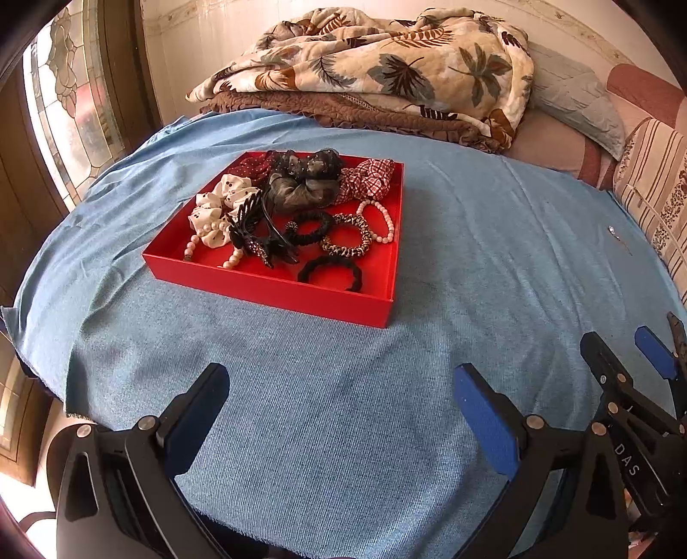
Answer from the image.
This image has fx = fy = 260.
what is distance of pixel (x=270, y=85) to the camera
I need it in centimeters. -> ~47.1 cm.
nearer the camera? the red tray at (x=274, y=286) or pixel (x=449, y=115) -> The red tray at (x=274, y=286).
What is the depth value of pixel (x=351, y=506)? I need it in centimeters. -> ~12.1 cm.
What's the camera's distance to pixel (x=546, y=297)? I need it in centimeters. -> ~22.2 cm.
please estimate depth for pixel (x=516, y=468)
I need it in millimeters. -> ~50 mm.
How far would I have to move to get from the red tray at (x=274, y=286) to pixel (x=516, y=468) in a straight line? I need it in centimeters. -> ~17.9 cm.
